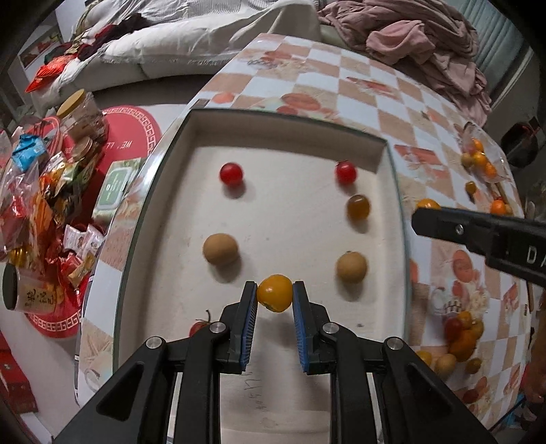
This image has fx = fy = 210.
Question: Suppose a laser rangefinder on the camera measures both. Which reflection returns later, the dark tomato near (230, 173) or the yellow tomato near (273, 293)?
Answer: The dark tomato

Question: If y coordinates were measured upward from the bottom edge of the photo, which of the dark tomato near (230, 173) or the yellow tomato near (273, 293) would have the smaller y?
Answer: The yellow tomato

